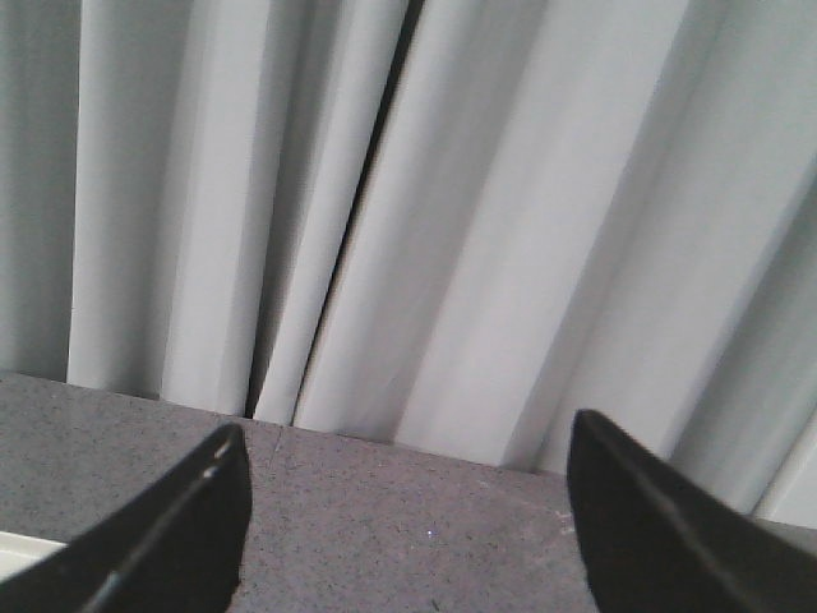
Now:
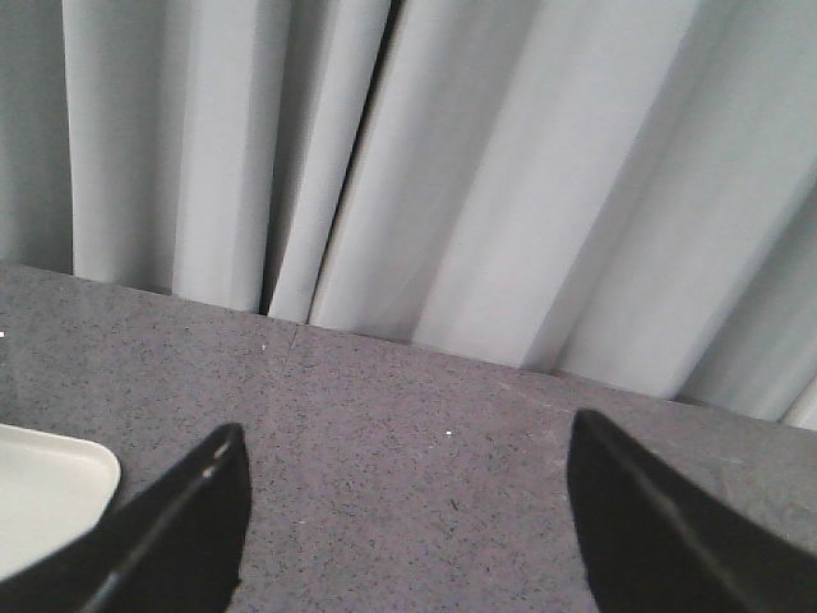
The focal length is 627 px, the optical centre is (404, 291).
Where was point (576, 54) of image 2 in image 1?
[532, 179]
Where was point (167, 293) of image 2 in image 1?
[156, 398]
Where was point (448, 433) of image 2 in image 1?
[429, 533]
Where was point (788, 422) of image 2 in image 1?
[759, 514]
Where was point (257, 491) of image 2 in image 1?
[240, 594]
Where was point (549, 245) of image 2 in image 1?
[519, 347]
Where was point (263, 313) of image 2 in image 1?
[249, 417]
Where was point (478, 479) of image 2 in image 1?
[458, 579]
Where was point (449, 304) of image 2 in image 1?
[428, 404]
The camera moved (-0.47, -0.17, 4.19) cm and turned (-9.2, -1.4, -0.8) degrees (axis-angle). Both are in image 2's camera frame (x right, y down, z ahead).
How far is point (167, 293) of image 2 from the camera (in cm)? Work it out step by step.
Match in image 1: (156, 398)
Lens distortion: small
Corrected for the turn = (156, 398) rotated by (9.2, 1.4, 0.8) degrees = (176, 293)
Disparity in x = 176 - 167 = 9 px, too small to triangulate
Depth ~ 67.2 cm
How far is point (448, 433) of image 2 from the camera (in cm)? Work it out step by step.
Match in image 1: (429, 533)
Lens distortion: small
Corrected for the turn = (429, 533) rotated by (9.2, 1.4, 0.8) degrees = (440, 424)
Disparity in y = 424 - 433 = -9 px, too small to triangulate
Depth ~ 57.4 cm
